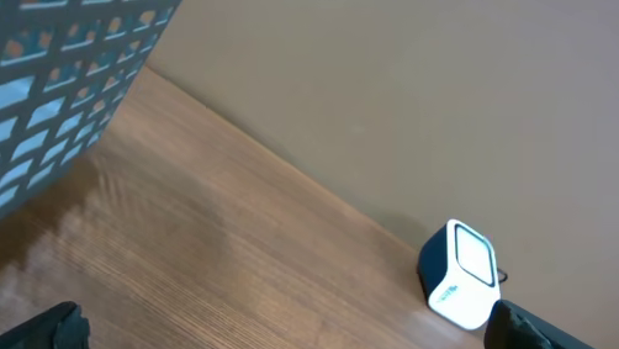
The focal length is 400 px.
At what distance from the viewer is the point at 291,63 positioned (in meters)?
0.60

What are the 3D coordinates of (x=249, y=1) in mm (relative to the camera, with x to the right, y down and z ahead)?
(-87, -248, 574)

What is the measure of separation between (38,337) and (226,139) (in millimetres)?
505

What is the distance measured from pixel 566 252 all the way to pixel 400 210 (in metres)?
0.27

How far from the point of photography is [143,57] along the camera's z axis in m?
0.29

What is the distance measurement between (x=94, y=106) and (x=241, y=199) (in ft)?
0.77

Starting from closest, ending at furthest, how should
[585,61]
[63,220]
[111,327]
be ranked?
[111,327], [63,220], [585,61]

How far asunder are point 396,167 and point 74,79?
1.672 feet

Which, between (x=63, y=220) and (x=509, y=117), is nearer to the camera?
(x=63, y=220)

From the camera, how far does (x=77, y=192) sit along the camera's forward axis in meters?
0.33

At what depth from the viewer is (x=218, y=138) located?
0.56m

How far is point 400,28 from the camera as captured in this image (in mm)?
563

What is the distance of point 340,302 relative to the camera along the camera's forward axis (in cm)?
42.6

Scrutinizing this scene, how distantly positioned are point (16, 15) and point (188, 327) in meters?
0.23

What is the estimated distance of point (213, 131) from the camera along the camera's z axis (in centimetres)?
56.5

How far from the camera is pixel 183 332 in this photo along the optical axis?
28.3cm

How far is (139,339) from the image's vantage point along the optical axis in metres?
0.26

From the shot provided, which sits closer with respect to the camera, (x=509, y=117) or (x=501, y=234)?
(x=509, y=117)

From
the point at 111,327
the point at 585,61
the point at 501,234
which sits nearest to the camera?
the point at 111,327

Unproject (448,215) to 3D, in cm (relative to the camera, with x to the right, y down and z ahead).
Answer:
(22.1, 6.6, 65.3)

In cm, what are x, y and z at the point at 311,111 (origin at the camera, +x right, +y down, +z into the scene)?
(0.2, -9.7, 62.1)

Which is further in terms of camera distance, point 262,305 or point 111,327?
point 262,305

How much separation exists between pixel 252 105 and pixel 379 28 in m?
0.22
